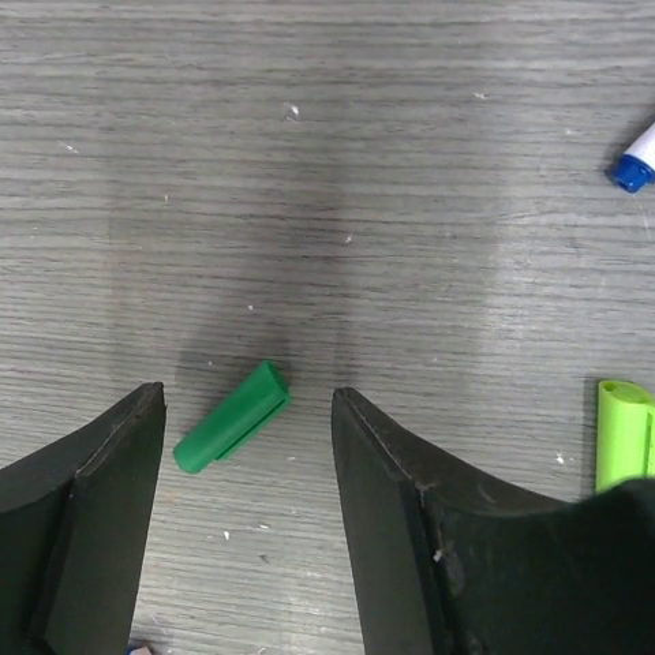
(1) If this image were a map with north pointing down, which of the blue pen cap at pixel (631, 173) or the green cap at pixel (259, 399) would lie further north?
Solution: The green cap
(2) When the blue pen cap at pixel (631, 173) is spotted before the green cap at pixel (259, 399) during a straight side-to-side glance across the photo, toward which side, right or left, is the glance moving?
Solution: Left
